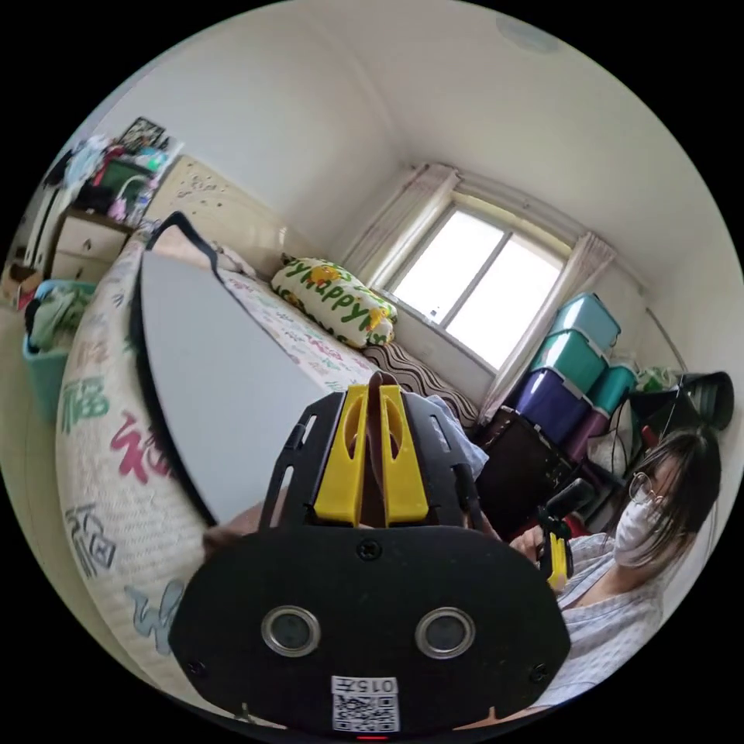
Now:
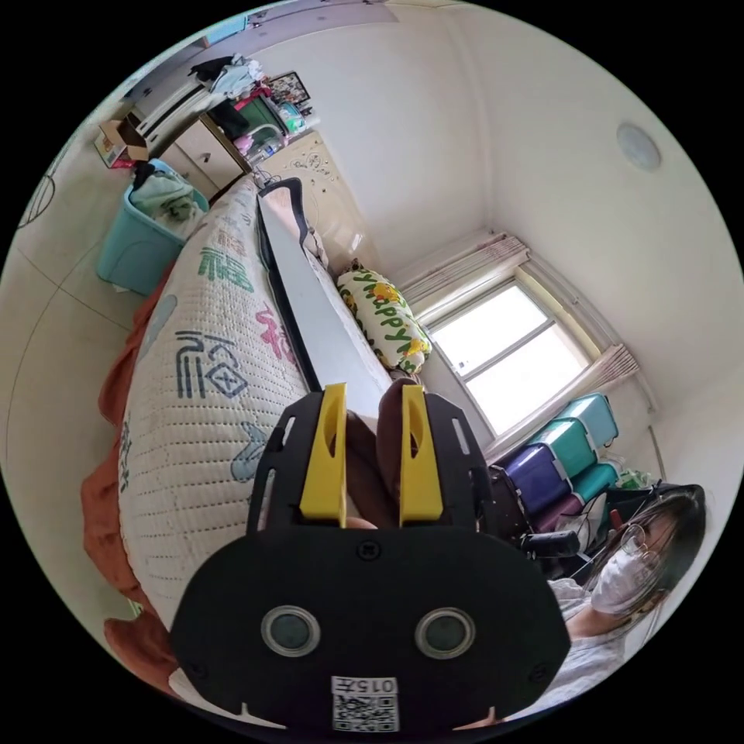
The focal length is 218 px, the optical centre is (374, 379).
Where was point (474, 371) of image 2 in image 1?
[449, 314]
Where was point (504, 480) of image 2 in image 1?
[518, 420]
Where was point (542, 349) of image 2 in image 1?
[510, 265]
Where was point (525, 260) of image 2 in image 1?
[457, 181]
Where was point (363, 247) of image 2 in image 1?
[288, 237]
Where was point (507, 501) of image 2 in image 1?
[527, 442]
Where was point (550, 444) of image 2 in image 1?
[553, 365]
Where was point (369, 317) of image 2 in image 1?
[317, 307]
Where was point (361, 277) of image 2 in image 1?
[293, 270]
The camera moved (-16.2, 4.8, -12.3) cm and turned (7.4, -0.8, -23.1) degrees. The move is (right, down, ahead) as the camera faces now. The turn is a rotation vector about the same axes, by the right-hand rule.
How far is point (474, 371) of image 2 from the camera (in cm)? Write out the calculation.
Same point in image 1: (449, 314)
Lens distortion: small
Without the rotation = (449, 314) rotated by (-7.4, 0.8, 23.1) degrees = (465, 377)
Parallax in x = 465 - 474 = -9 px, too small to triangulate
Depth by eye: about 225.6 cm
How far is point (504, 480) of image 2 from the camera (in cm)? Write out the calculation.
Same point in image 1: (518, 420)
Lens distortion: too large to triangulate
Depth by eye: about 117.6 cm
